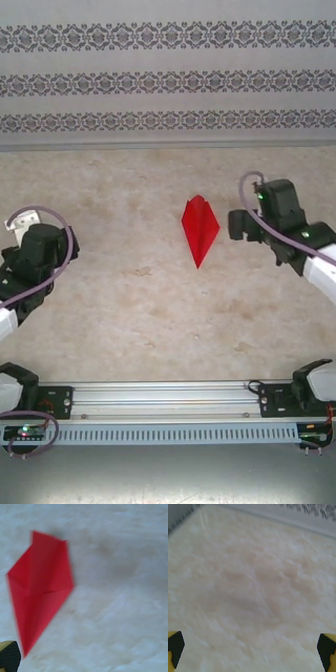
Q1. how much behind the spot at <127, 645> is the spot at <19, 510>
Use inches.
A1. 4.1 in

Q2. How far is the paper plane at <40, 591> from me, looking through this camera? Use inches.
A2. 11.6 in

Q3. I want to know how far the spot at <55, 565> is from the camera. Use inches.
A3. 12.5 in

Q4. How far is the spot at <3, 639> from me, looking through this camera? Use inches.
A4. 11.5 in

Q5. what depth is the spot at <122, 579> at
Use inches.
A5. 12.1 in

